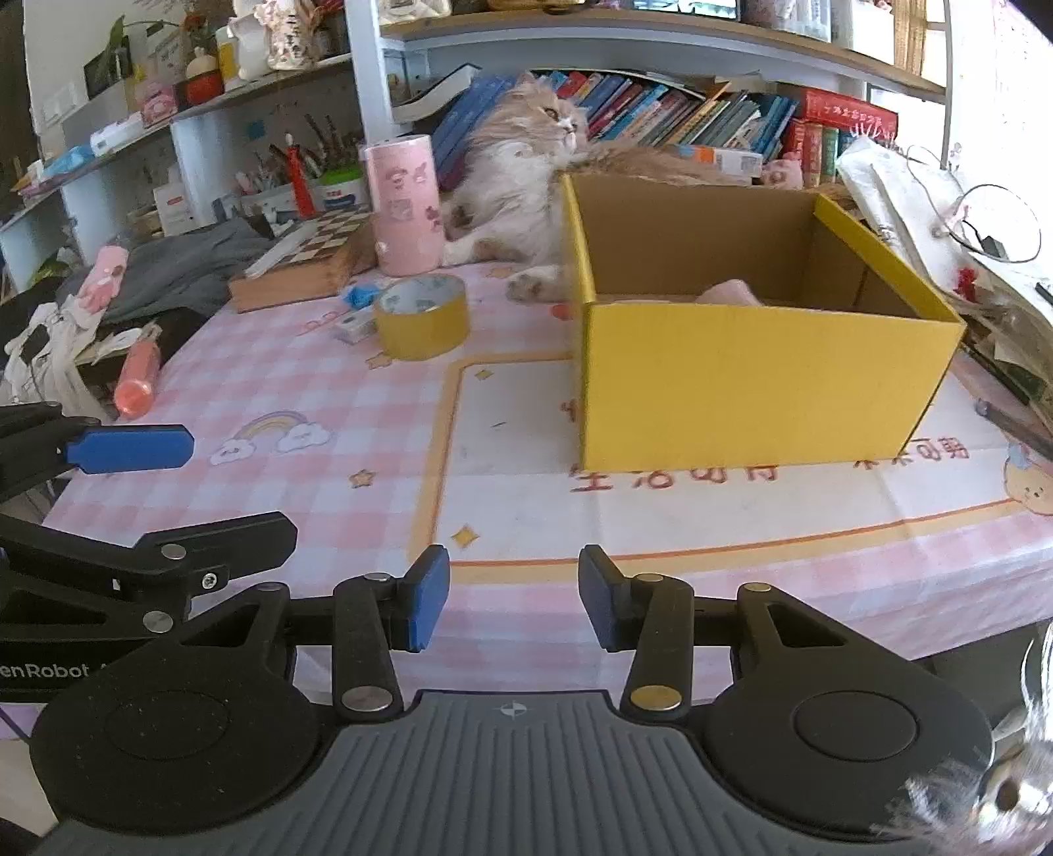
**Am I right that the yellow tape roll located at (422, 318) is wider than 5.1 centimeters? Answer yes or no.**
yes

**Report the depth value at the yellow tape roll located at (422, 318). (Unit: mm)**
384 millimeters

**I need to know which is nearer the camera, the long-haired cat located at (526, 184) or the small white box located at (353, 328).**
the small white box

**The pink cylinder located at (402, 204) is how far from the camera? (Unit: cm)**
49.4 centimeters

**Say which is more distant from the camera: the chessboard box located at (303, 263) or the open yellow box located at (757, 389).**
the chessboard box

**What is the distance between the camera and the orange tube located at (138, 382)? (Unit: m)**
0.372 meters

